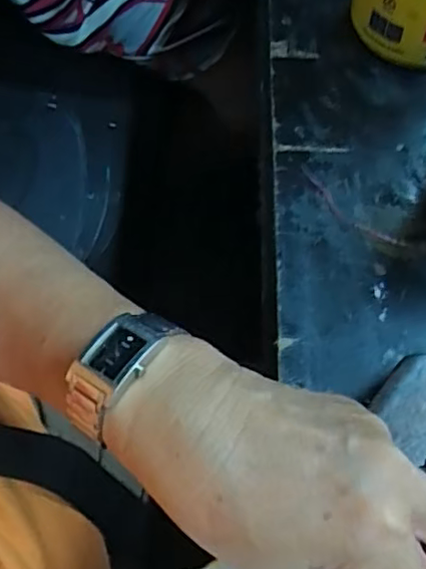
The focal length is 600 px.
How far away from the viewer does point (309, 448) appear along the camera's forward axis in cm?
20.3

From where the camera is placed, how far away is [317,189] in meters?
0.369

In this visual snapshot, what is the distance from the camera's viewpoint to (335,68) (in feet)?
1.343

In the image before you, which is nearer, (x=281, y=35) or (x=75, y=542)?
(x=75, y=542)

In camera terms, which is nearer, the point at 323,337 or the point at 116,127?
the point at 323,337

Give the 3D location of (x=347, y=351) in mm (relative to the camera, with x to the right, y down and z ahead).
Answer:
(74, 37, 324)

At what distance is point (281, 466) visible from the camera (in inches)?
7.84

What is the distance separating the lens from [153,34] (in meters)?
0.654

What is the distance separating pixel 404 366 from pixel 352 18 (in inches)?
9.87

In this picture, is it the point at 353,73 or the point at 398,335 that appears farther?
the point at 353,73

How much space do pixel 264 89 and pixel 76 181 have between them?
0.214m

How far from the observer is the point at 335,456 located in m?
0.201

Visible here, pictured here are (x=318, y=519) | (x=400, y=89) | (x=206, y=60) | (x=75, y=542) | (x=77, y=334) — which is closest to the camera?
(x=318, y=519)

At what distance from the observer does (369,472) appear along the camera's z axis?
0.194 m

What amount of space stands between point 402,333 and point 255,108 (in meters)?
0.420

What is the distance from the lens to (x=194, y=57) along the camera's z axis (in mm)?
661

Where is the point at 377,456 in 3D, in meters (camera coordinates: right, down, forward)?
(0.056, 0.058, 0.198)

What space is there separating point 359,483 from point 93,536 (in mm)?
201

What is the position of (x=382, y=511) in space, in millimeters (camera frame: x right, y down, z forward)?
(54, 72, 187)

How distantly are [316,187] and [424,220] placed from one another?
0.070 metres

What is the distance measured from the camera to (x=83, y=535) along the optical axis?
1.094ft

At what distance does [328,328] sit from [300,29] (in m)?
0.228

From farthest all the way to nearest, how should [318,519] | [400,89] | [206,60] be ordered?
[206,60] → [400,89] → [318,519]
